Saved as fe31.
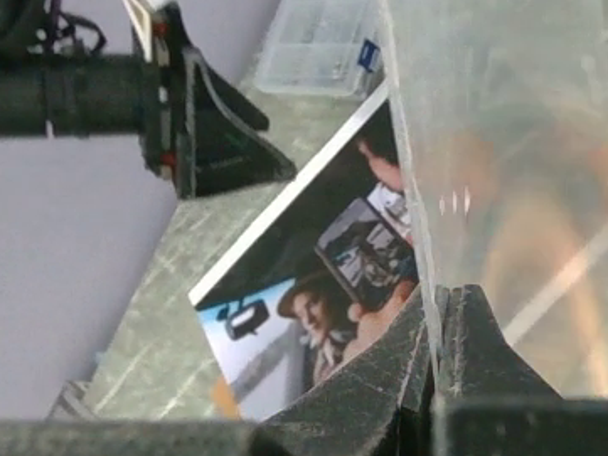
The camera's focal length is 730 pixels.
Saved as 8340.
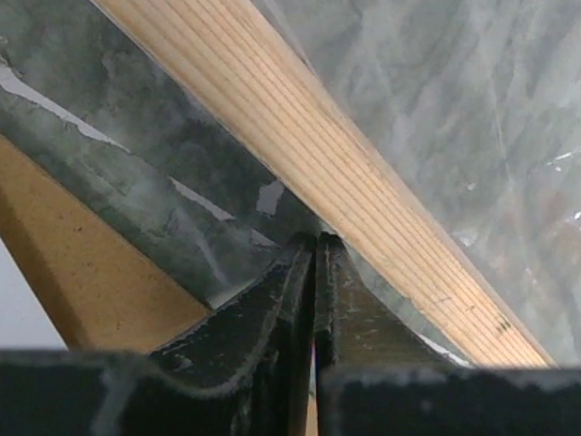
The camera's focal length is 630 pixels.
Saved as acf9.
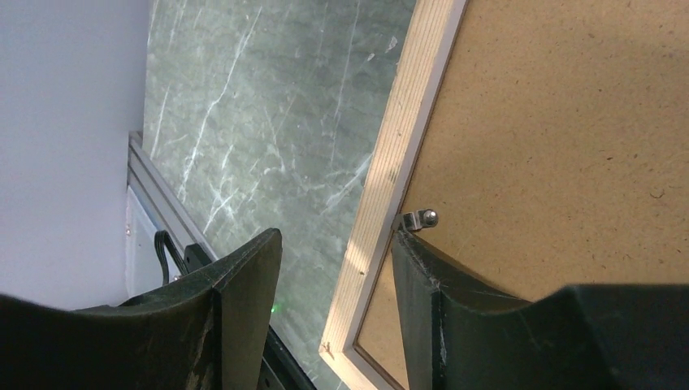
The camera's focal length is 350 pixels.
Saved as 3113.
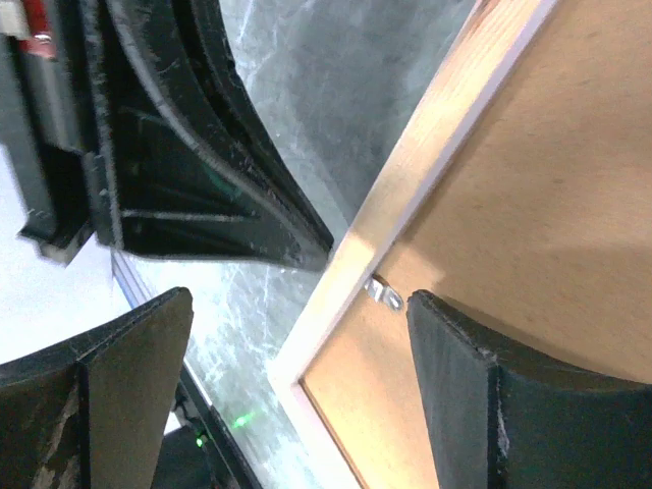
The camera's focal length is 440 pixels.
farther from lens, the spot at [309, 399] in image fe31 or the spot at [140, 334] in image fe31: spot at [140, 334] in image fe31
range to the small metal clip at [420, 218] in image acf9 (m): 0.15
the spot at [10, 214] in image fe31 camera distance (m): 0.80
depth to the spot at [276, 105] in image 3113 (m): 0.22
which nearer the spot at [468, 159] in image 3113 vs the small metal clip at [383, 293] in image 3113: spot at [468, 159] in image 3113
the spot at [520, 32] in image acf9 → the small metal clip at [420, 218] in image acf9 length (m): 0.08
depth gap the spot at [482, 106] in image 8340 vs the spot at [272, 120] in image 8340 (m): 0.03
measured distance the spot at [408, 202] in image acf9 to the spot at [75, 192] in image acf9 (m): 0.45
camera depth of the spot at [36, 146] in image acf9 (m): 0.37
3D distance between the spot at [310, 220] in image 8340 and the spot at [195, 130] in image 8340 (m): 0.04
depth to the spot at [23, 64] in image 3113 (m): 0.11
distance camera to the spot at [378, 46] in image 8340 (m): 0.14
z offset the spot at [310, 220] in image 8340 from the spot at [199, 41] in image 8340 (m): 0.04
